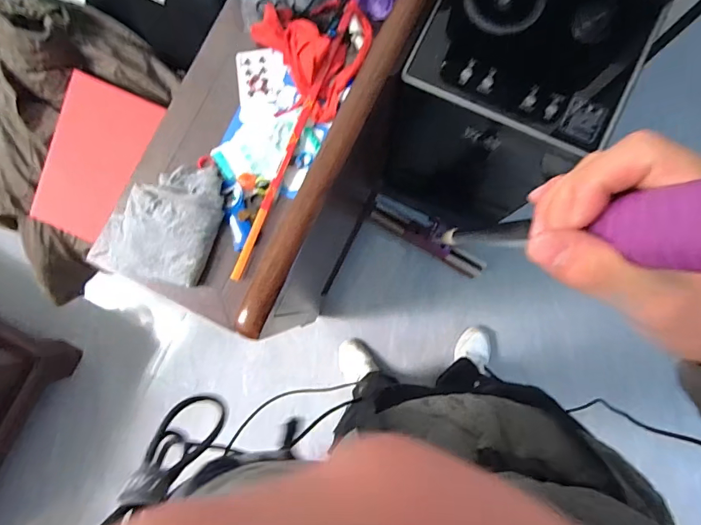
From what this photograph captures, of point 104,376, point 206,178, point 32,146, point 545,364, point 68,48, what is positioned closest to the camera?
point 206,178

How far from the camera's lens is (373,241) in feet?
4.090

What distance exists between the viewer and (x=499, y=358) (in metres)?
1.277

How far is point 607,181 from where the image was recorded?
0.181 m

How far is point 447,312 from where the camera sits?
1.265m

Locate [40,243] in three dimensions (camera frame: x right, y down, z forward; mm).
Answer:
(-667, -42, 886)

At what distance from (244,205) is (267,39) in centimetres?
26.0

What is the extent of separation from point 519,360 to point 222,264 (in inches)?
39.55

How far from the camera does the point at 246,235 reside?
604mm

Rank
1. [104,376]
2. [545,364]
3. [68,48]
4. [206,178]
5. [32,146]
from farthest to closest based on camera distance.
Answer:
[104,376] → [545,364] → [32,146] → [68,48] → [206,178]

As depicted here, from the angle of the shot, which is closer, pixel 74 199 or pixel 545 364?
pixel 74 199

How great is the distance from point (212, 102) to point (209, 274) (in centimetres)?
26.7

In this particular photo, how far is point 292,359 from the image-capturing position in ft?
4.227

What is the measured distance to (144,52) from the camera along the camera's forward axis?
775 mm

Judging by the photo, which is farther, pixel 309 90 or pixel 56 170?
pixel 56 170

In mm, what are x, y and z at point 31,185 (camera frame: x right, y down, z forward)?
(-652, -156, 839)

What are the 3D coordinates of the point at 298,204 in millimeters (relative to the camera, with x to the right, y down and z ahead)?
(-70, -79, 558)

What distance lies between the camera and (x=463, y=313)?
126.0 cm

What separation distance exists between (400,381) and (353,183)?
0.617 metres

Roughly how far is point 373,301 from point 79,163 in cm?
82.9

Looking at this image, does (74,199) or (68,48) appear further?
(74,199)

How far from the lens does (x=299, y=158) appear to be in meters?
0.610

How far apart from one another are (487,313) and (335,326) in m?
0.462
